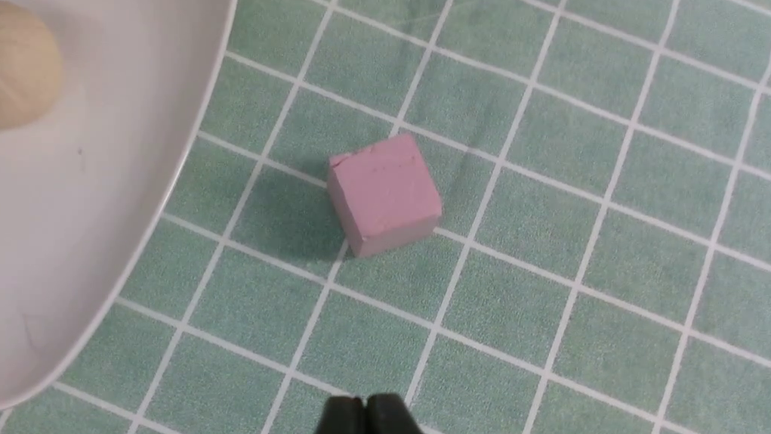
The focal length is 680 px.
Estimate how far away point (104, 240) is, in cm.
28.5
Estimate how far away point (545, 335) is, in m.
0.294
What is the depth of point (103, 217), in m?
0.289
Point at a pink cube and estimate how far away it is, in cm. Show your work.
Pixel: (381, 187)
Edge pixels: (368, 147), (401, 245)
Size in the image = √((401 − 368)² + (245 − 147)²) = 103 px
True size ≈ 4.3 cm
Depth = focal length × true size / size in the image = 680 × 4.3 / 103 = 28.4 cm
